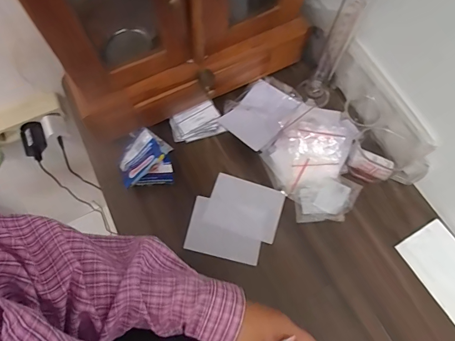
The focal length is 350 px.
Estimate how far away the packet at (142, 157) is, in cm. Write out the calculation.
Endpoints: (145, 127), (145, 184)
Actual span ≈ 9.0 cm
Apparent span = 184 - 127 = 57 px
Depth = focal length * actual span / apparent span = 350 * 9.0 / 57 = 55.3 cm
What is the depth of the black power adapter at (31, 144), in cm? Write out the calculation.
Endpoints: (28, 122), (39, 162)
Actual span ≈ 8.1 cm
Apparent span = sqrt((39 - 28)^2 + (162 - 122)^2) = 41 px
Depth = focal length * actual span / apparent span = 350 * 8.1 / 41 = 69.1 cm
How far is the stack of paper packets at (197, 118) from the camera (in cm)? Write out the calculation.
Endpoints: (171, 131), (220, 114)
Actual span ≈ 9.0 cm
Apparent span = sqrt((220 - 171)^2 + (131 - 114)^2) = 52 px
Depth = focal length * actual span / apparent span = 350 * 9.0 / 52 = 60.6 cm
